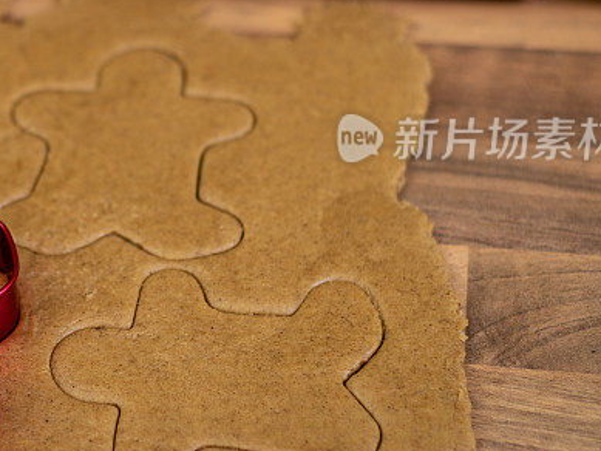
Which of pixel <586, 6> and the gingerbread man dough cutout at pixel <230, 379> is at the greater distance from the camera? Pixel <586, 6>
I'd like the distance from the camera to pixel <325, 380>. 19.0 inches
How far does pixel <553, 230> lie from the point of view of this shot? 20.4 inches
